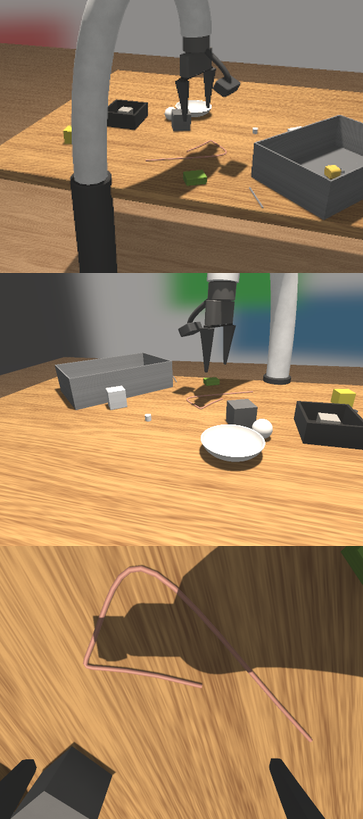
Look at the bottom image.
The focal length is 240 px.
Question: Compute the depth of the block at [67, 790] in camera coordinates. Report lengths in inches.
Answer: 7.7 in.

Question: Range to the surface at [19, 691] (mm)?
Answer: 201 mm.

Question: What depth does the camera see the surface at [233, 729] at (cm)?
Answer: 21.7 cm.

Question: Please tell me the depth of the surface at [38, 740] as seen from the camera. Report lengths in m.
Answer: 0.224 m.

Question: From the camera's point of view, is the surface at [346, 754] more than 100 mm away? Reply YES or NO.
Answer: YES.

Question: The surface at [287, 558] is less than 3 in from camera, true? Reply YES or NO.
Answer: NO.

